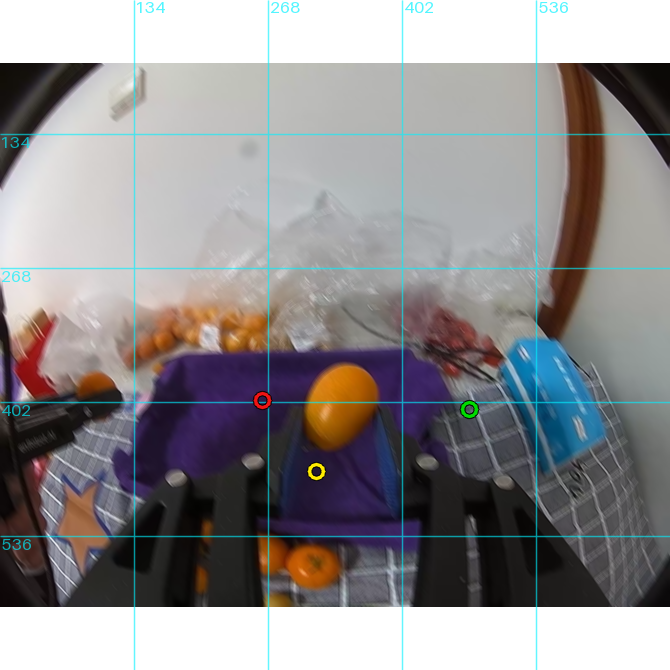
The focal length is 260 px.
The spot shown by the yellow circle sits 9.3 in from the camera.
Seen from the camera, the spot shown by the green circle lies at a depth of 10.7 in.
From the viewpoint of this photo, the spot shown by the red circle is 12.1 in away.
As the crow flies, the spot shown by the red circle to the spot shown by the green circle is 9.8 in.
